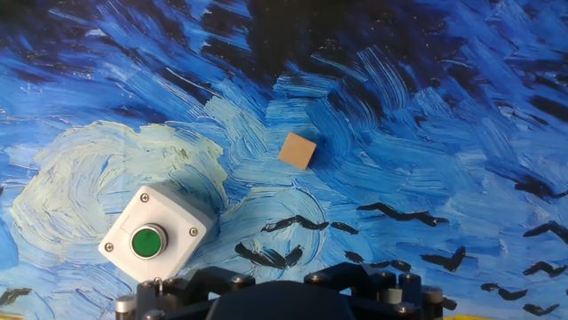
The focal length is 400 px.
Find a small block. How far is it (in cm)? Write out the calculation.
Position in the image: (298, 148)
Opposite edges: (283, 144), (310, 157)
Size in pixels = √((310 − 283)² + (157 − 144)²) = 30 px
True size ≈ 3.0 cm
Distance from the camera = focal length × true size / size in pixels = 400 × 3.0 / 30 = 40.0 cm
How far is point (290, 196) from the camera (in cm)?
42.6
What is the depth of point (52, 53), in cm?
42.0
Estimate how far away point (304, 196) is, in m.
0.426
